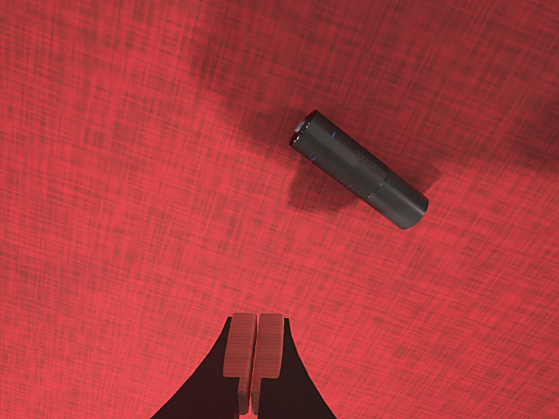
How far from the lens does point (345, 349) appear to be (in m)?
0.179

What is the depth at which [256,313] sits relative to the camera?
0.568ft

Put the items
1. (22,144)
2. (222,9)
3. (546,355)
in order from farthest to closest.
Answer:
(546,355)
(22,144)
(222,9)

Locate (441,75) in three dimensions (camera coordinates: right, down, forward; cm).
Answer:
(5.1, -4.2, 12.7)

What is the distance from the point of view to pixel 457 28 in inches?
4.75

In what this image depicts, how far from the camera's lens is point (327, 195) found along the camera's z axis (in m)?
0.147

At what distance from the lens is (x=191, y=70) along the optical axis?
131 millimetres

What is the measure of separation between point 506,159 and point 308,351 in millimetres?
113

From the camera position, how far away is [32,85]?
0.448 ft

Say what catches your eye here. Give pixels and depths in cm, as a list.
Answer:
- battery [359, 171]: 12.7 cm

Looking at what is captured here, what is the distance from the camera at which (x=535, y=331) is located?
16.8 centimetres

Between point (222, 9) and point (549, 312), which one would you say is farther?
point (549, 312)

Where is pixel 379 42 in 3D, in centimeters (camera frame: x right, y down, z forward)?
(3.1, -5.2, 12.4)

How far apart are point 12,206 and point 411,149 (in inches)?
6.06

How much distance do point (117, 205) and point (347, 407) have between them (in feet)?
0.471

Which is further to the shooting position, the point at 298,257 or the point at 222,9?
the point at 298,257

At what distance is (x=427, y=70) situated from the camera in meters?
0.126

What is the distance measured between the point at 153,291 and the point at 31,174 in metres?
0.066
